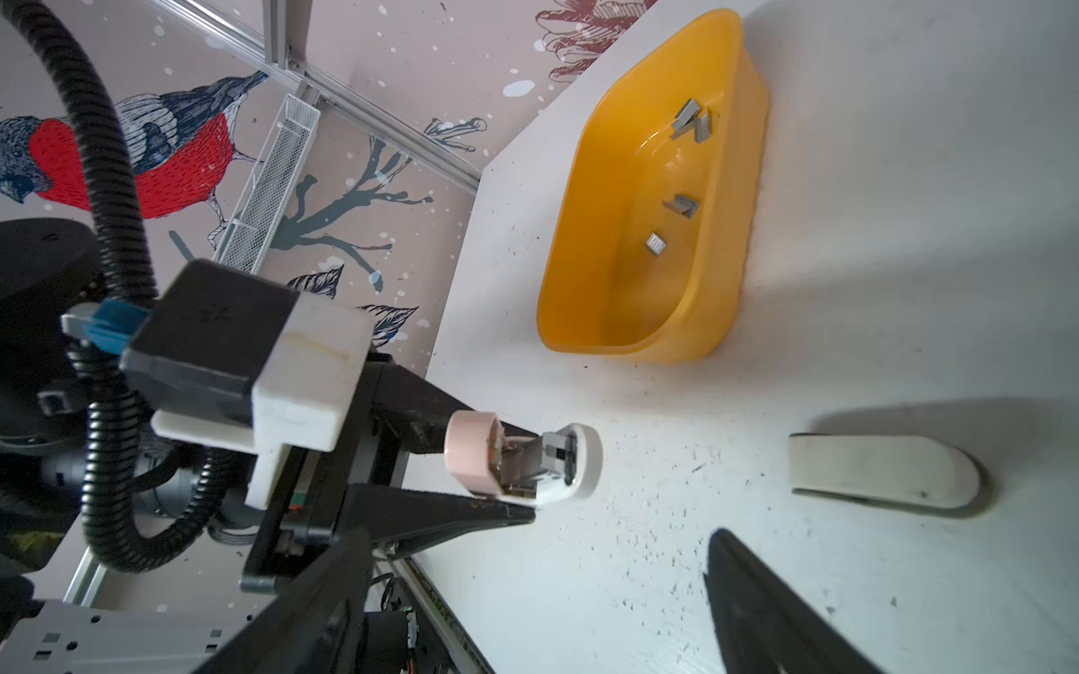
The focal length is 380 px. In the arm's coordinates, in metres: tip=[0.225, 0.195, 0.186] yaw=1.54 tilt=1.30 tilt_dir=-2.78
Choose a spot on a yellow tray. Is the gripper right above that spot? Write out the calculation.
Yellow tray: pixel (638, 305)
Where the gripper would land: (828, 580)
Gap right in the picture ≈ -0.064 m
Gap up in the picture ≈ 0.196 m
Picture right, in the arm's axes = (cos(yaw), sin(yaw)) = (cos(1.54), sin(1.54)) = (0.031, 1.000)
Picture up, in the arm's axes = (-sin(yaw), cos(yaw)) = (-1.000, 0.031)
Move = gap right × picture right + gap up × picture up = -0.064 × (0.031, 1.000) + 0.196 × (-1.000, 0.031) = (-0.198, -0.058) m
New position = tip + move = (0.225, 0.195) + (-0.198, -0.058) = (0.027, 0.137) m
Length of the move = √((-0.198)² + (-0.058)²) = 0.206 m
Lined up (within 0.02 m)? 0.206 ≥ 0.02, so no
